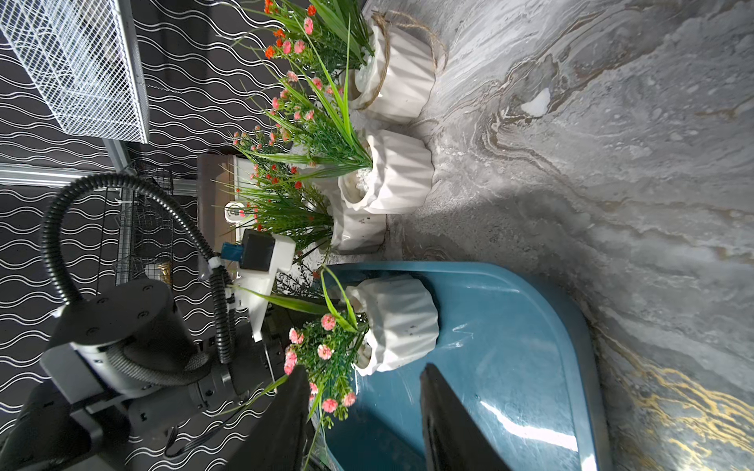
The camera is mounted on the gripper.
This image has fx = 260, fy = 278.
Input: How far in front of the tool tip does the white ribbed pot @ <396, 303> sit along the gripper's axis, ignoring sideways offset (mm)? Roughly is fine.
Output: ~146 mm
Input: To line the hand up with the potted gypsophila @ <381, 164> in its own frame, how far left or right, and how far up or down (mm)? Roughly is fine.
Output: 12 mm to the right / 26 mm up
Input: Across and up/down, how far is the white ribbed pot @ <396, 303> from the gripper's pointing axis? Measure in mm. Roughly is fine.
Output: 28 mm to the right / 92 mm down
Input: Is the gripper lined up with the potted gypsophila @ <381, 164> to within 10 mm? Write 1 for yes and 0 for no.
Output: 0
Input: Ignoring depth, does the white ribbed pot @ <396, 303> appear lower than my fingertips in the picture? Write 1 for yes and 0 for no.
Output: 0
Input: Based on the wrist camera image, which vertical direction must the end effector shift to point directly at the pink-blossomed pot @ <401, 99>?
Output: Up
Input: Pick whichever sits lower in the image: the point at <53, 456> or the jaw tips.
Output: The point at <53, 456>
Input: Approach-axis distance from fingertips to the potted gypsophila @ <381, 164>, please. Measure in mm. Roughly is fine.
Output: ~202 mm
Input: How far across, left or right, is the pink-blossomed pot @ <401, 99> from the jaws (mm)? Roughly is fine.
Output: 37 mm to the right
